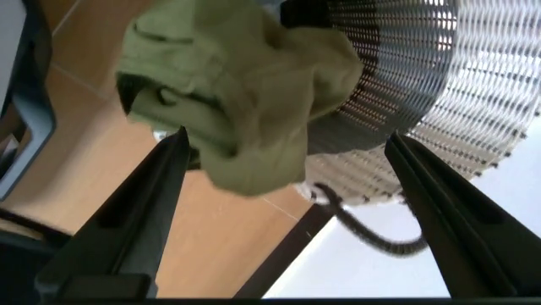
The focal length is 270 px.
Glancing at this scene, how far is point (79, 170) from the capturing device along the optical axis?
585 millimetres

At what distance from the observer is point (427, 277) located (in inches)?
26.20

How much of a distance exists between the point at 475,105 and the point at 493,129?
0.05 m

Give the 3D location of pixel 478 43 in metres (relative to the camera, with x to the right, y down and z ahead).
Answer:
(0.345, -0.181, 0.450)

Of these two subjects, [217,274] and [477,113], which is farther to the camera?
[217,274]

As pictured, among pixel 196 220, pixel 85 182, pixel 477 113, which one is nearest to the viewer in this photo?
pixel 477 113

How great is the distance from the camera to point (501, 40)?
0.42m

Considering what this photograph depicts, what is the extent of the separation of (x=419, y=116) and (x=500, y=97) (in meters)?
0.12

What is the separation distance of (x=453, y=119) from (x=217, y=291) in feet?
2.73

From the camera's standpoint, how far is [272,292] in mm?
931

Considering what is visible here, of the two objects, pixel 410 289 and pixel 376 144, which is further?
pixel 410 289

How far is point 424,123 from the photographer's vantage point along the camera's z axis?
1.696ft

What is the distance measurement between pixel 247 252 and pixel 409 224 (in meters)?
0.49

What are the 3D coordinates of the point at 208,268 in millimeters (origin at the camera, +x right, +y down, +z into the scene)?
(-185, 350, 840)

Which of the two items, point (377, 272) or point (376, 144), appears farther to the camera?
point (377, 272)

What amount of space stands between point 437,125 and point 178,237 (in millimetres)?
671

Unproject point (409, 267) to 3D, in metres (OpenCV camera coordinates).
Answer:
(0.360, 0.291, 0.701)

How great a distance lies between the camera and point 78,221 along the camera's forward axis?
637mm

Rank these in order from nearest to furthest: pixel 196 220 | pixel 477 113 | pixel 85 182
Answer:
pixel 477 113 → pixel 85 182 → pixel 196 220

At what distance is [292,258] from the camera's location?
0.91 m

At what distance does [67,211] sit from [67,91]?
276mm

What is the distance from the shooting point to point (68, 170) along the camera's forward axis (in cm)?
57.7

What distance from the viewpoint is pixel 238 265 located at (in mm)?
889
